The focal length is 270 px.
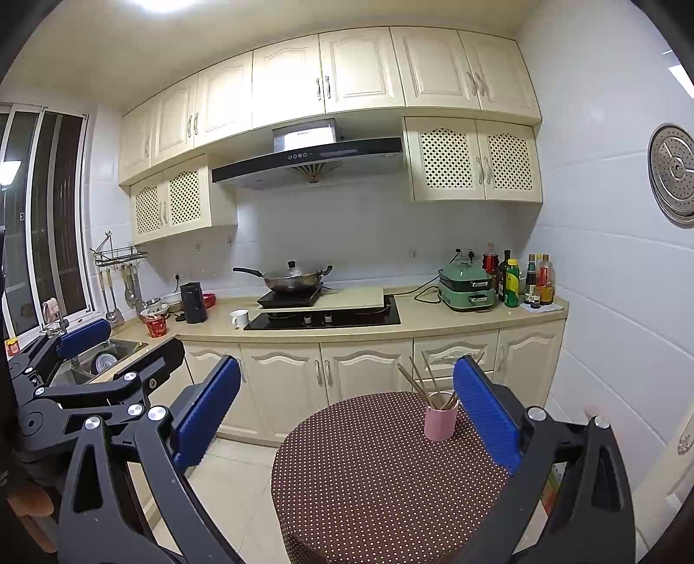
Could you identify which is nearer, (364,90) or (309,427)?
(309,427)

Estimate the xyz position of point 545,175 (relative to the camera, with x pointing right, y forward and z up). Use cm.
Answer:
(103.3, 102.2, 56.0)

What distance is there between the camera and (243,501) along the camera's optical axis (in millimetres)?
937

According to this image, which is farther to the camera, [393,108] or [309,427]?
[393,108]

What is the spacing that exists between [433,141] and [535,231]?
77.0cm

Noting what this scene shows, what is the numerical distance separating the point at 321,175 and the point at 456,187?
0.696 m

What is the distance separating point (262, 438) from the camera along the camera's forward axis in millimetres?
1336

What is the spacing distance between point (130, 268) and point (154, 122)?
3.225 feet

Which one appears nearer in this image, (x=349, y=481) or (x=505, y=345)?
(x=349, y=481)

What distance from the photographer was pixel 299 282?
1.308m

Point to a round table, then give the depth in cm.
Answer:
(369, 469), 50.4 cm

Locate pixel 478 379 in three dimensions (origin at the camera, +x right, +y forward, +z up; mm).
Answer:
(55, 96, -40)

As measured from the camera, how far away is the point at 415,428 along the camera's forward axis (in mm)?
618

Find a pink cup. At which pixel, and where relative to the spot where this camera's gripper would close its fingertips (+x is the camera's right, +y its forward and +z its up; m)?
(440, 423), offset (0.222, 0.414, -0.295)

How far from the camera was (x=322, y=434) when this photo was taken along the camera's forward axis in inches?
25.08

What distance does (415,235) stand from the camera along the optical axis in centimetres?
153.9

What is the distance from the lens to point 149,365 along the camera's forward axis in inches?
4.27

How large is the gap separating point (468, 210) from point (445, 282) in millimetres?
515

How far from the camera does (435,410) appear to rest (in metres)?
0.542
